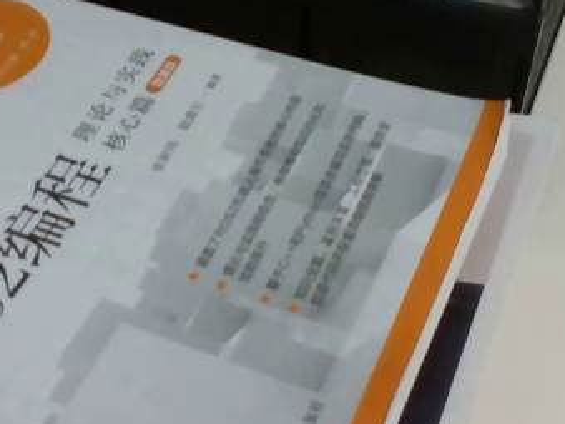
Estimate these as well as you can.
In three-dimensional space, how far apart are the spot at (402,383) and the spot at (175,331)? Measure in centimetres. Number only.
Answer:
6.3
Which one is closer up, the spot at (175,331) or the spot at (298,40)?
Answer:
spot at (175,331)
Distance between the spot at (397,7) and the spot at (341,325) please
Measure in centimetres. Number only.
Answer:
13.5
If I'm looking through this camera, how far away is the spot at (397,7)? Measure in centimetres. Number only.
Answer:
35.9
